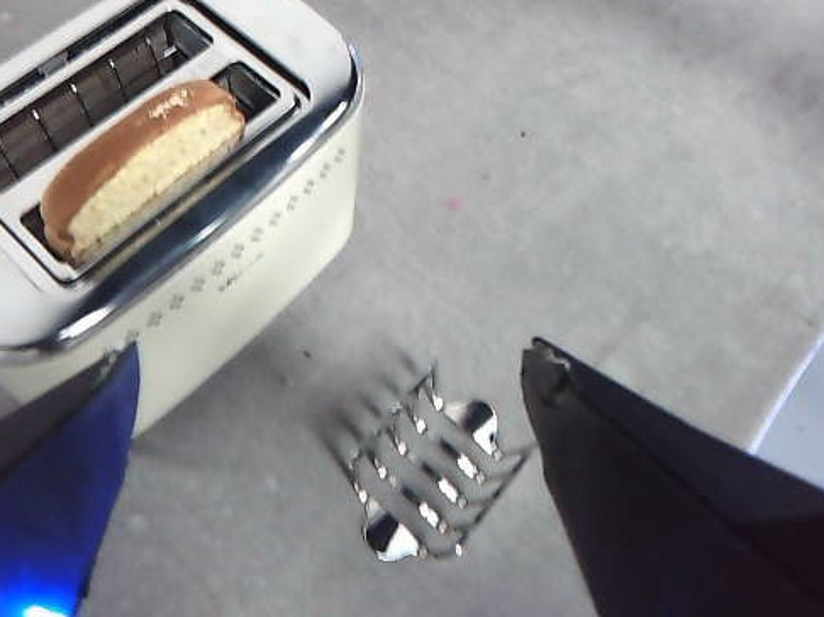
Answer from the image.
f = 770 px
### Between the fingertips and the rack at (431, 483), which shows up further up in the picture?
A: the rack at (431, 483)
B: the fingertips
B

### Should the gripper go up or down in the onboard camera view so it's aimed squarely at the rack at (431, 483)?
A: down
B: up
A

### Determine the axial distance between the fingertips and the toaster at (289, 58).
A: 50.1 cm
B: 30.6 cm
B

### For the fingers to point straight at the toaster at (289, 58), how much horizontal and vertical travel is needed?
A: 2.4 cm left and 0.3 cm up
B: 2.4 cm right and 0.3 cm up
A

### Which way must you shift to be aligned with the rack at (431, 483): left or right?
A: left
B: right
B

